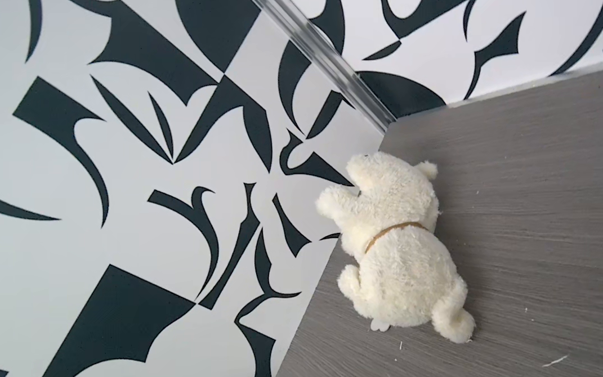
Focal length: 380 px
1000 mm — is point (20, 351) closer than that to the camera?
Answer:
yes
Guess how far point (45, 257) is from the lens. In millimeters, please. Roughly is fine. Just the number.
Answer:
566
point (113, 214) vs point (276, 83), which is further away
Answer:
point (276, 83)
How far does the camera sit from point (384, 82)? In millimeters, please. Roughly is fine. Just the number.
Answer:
723
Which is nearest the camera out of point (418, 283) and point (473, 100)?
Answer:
point (418, 283)
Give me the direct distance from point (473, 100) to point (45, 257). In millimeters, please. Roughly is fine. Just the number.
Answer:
665
